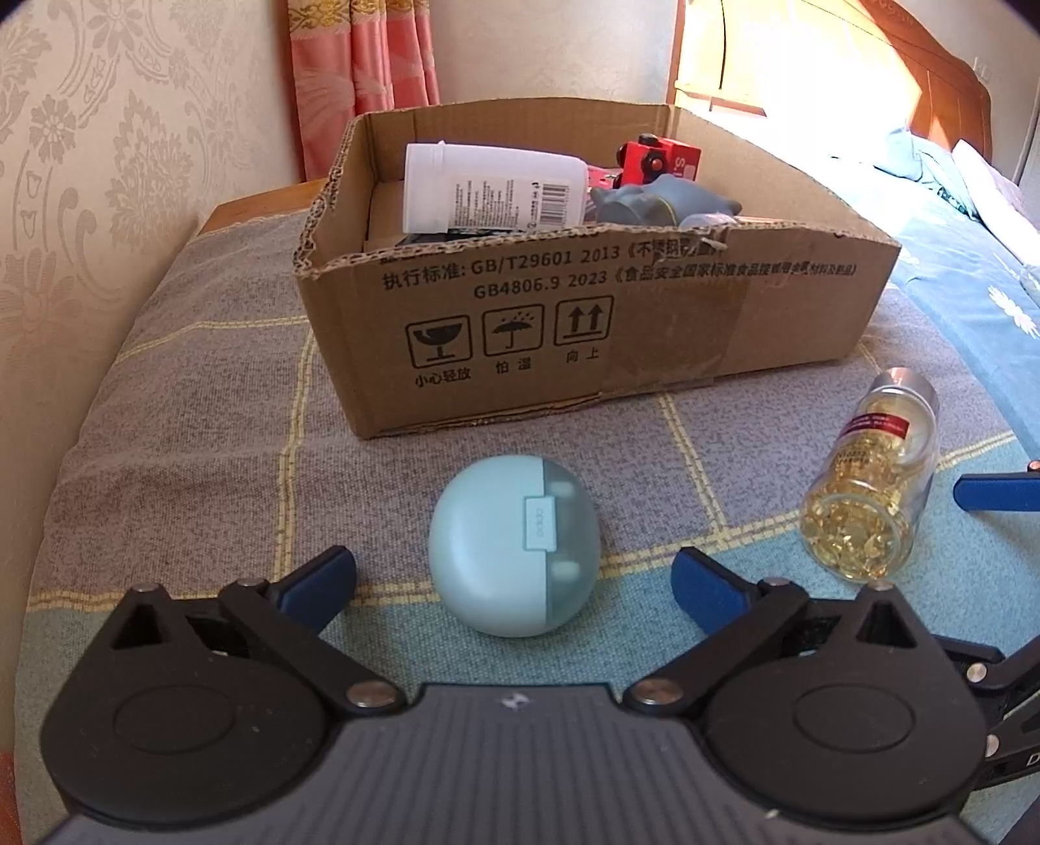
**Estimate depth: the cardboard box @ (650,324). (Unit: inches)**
Its depth is about 6.5 inches.

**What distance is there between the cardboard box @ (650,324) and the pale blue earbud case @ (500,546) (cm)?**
Roughly 9.4 centimeters in a straight line.

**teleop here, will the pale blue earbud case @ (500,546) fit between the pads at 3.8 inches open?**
Yes

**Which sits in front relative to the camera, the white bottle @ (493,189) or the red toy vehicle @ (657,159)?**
Looks like the white bottle.

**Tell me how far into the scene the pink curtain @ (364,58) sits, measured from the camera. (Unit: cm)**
It's about 57.3 centimeters away.

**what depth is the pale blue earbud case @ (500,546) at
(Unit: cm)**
Depth: 13.2 centimeters.

